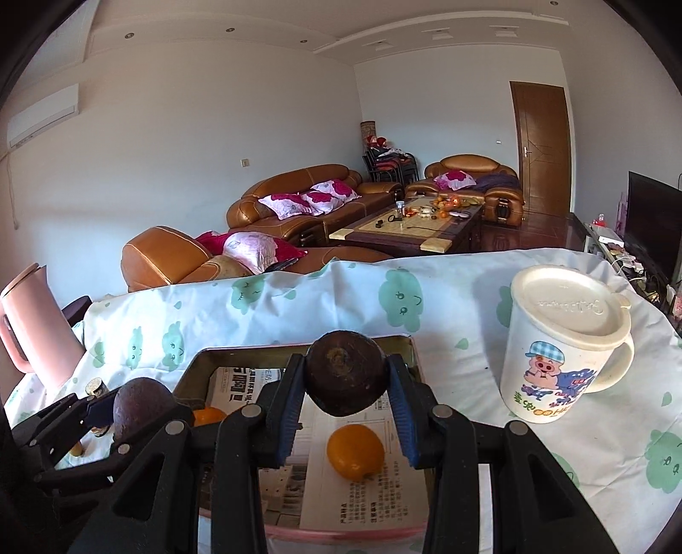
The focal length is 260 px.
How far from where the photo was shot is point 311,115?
10.052ft

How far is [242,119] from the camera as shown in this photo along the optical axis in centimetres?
231.1

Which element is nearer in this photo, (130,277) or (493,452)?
(493,452)

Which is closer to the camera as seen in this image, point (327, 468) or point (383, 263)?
point (327, 468)

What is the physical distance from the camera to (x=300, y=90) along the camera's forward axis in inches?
110.05

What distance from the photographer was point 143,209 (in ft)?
5.750

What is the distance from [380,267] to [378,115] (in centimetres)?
466.0

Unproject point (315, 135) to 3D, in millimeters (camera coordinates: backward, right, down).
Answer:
(-3214, -404, -2236)

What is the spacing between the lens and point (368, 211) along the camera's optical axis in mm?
2811

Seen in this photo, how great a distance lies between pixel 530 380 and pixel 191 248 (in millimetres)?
1343

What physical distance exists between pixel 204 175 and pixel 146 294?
8.071 feet

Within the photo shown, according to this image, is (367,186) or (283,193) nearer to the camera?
(283,193)

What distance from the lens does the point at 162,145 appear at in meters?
1.714

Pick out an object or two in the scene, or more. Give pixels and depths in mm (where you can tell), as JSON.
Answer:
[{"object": "smaller dark brown fruit", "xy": [346, 373], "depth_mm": 105}, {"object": "orange fruit", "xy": [355, 453], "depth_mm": 137}, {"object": "pink jug", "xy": [30, 324]}, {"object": "low table", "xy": [409, 230], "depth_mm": 1543}, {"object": "white lidded mug", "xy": [563, 345], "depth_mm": 106}]

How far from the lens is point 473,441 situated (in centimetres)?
6.1

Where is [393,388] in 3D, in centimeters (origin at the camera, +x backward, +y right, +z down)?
(-10.3, 2.0, 3.9)

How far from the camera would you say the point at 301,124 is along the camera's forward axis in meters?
2.978

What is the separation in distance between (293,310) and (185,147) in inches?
104.23
